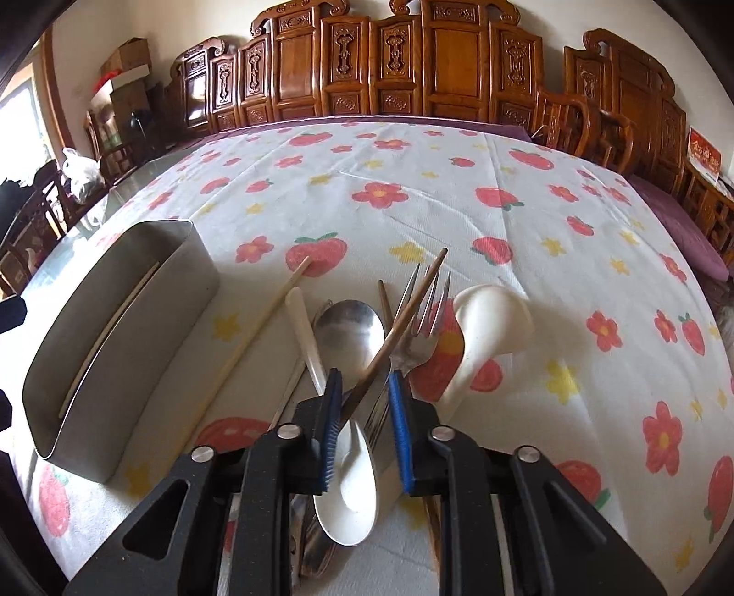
Prompt: So how far away from us is the spot at column 557, row 287 in this picture? No need to be exact.
Response: Around 18 cm

Prompt: Is the spot at column 419, row 234 nearer the camera than the spot at column 186, row 201 is? (Y/N)
Response: Y

Prompt: Give me the depth of the spot at column 582, row 359. No need to be exact.
Response: Around 14 cm

Prompt: So how far away from us is the spot at column 375, row 174 in this picture? No need to be exact.
Response: Around 31 cm

Prompt: Tell me the distance between the camera and the spot at column 359, row 119. No need to be exact.
Response: Around 90 cm

Prompt: What's the distance from my viewpoint to the spot at column 359, row 269? No need to be exact.
Response: Around 20 cm

Prompt: How far from the spot at column 582, row 359 is the spot at column 359, row 269? No need to be exact.
Response: Around 17 cm

